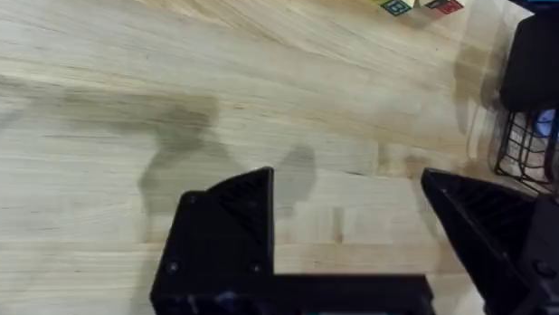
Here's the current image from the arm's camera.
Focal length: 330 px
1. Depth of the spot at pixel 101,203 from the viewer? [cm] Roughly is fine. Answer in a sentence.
The estimated depth of the spot at pixel 101,203 from the camera is 30 cm.
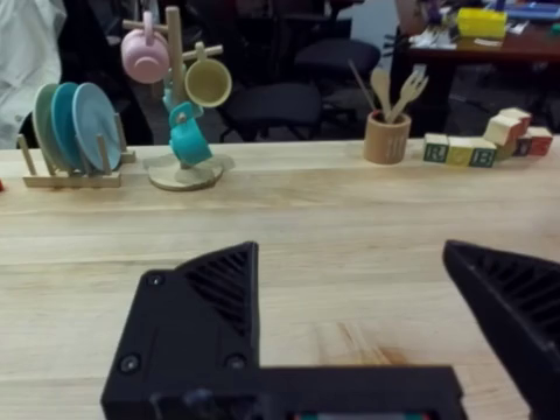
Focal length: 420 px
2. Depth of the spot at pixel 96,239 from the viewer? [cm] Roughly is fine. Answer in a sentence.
The estimated depth of the spot at pixel 96,239 from the camera is 46 cm.
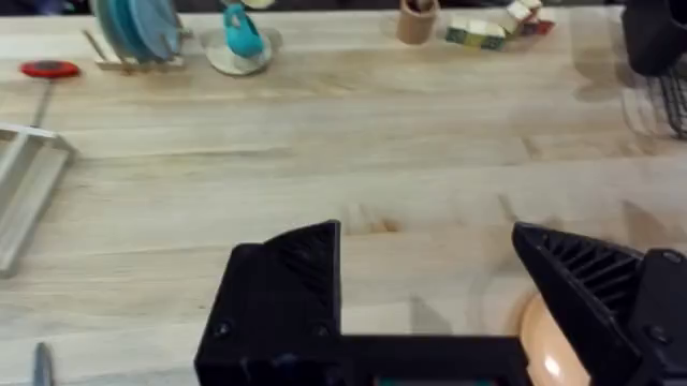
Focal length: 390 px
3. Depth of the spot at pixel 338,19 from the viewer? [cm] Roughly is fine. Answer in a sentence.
The estimated depth of the spot at pixel 338,19 from the camera is 67 cm.
